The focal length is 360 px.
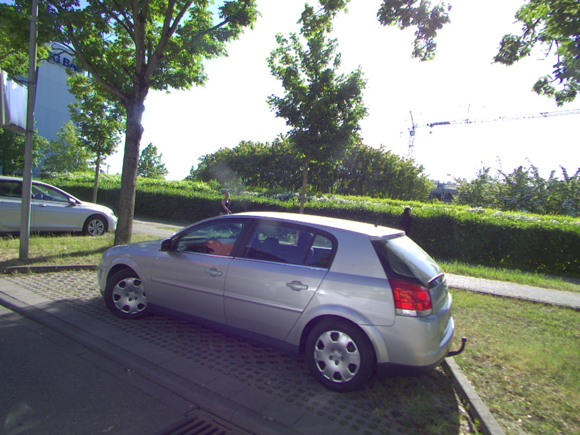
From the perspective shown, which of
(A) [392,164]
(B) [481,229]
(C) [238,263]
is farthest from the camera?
(A) [392,164]

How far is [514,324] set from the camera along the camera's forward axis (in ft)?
17.2

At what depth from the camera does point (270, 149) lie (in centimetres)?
3152

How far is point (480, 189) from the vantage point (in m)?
28.4

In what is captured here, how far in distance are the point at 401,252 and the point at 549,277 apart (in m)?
8.84

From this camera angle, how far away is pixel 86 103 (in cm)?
1576

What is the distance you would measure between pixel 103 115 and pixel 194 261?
44.9ft

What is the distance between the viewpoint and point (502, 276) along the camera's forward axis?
849 centimetres

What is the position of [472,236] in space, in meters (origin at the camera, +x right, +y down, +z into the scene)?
(6.42, 0.64, 12.18)

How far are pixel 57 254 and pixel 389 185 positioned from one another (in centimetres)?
2707

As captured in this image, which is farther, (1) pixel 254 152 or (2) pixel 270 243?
(1) pixel 254 152

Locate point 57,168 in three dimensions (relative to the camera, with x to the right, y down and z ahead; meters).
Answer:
(-21.59, -4.33, 34.73)

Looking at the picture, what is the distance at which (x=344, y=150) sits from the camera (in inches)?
444

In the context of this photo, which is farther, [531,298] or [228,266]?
[531,298]

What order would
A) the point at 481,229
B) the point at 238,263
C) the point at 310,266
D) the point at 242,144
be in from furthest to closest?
the point at 242,144
the point at 481,229
the point at 238,263
the point at 310,266

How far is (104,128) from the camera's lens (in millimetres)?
14885

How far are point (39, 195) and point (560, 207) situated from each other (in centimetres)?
3321

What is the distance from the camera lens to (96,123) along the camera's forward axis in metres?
16.6

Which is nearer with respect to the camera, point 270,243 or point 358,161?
point 270,243

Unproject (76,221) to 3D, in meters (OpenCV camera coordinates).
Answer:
(-5.72, 0.11, 9.95)

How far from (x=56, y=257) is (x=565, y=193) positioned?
29.8 meters

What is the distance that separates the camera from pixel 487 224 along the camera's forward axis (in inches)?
475

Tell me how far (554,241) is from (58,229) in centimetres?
1447
